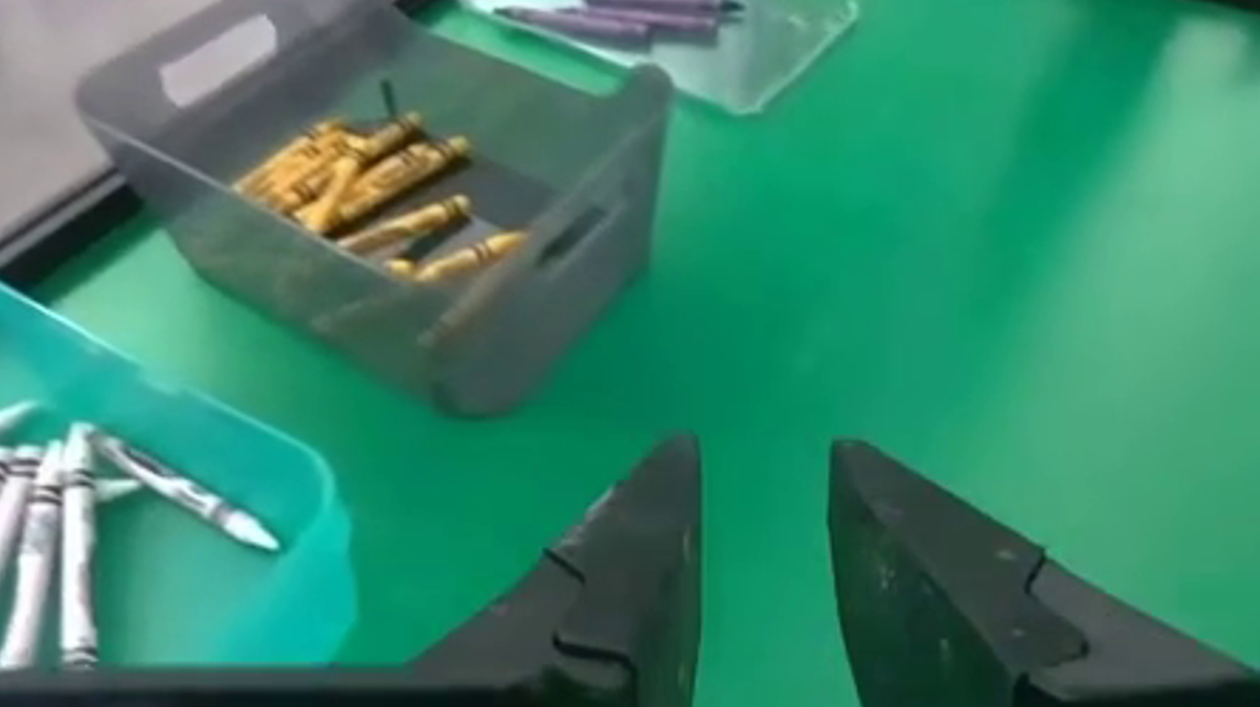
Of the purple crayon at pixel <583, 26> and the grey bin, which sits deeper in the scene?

the purple crayon

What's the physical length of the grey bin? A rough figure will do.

22 cm

